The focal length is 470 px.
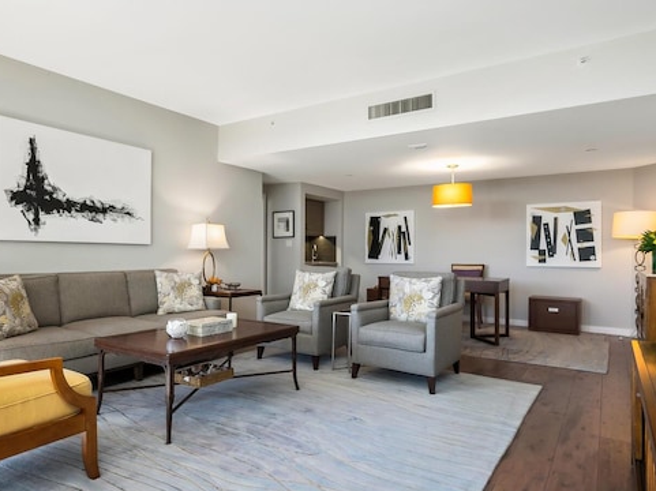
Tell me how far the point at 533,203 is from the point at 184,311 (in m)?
5.27

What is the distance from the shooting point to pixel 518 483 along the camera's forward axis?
2.30 metres

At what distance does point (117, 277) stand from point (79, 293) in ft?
1.41

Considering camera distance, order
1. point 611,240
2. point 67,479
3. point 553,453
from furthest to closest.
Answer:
point 611,240 > point 553,453 > point 67,479

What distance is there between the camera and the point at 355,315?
4.07 metres

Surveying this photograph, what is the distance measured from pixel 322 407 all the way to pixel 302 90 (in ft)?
9.50

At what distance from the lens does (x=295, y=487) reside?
2.14m

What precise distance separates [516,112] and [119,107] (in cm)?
365

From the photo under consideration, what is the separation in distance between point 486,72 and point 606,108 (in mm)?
923

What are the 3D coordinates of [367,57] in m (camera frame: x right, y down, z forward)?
(0.30, -1.50, 3.83)

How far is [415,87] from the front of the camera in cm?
437

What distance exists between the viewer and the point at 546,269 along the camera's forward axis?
7059 mm

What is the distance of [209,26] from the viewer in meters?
3.22

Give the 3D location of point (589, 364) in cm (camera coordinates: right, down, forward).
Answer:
(248, 114, 473)

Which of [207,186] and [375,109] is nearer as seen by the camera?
[375,109]

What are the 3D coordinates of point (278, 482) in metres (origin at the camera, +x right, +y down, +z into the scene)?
(-0.23, 1.11, 2.18)

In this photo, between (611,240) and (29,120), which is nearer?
(29,120)

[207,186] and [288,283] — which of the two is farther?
[288,283]

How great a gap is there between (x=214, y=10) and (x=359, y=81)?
5.40 feet

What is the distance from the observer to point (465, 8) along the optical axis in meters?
3.12

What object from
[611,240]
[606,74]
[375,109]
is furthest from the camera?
[611,240]

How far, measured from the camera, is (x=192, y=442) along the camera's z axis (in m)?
2.57

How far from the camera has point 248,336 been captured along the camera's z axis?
10.4ft
